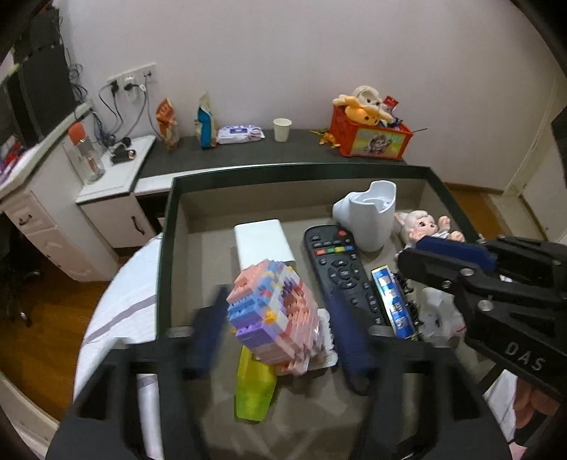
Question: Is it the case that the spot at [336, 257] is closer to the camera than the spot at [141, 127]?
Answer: Yes.

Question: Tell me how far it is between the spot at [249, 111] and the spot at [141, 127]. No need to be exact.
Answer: 52 cm.

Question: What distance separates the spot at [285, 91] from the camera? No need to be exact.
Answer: 81 cm.

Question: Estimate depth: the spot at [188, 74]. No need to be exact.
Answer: 66 cm.

